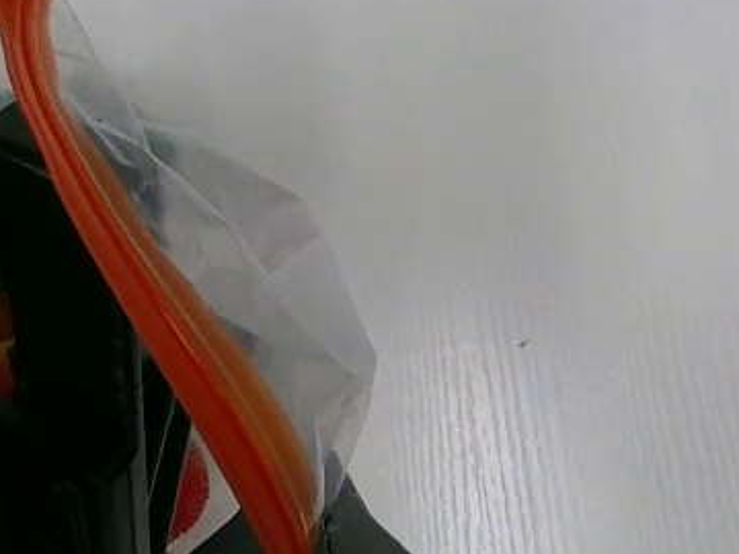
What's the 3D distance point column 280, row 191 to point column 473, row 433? 0.114 metres
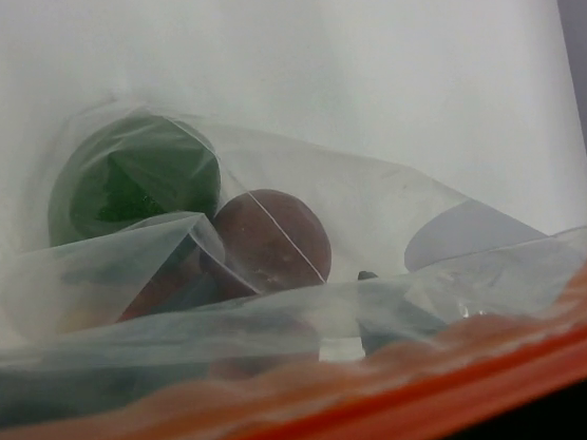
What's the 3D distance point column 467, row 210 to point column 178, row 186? 0.239 metres
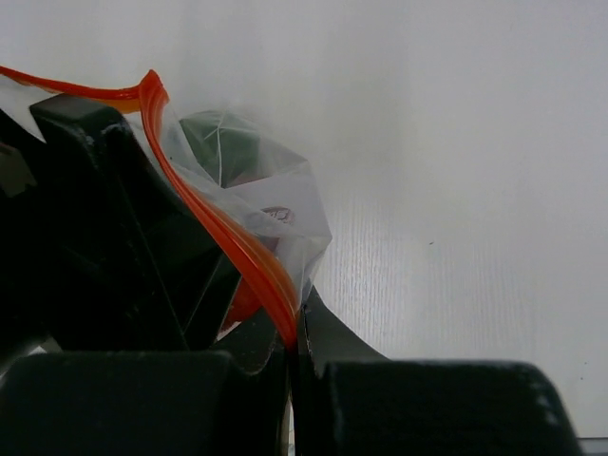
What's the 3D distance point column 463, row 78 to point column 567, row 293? 0.209 metres
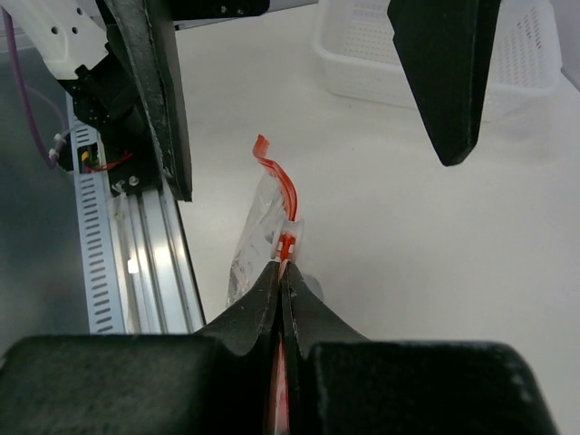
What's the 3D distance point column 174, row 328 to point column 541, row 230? 0.508 metres
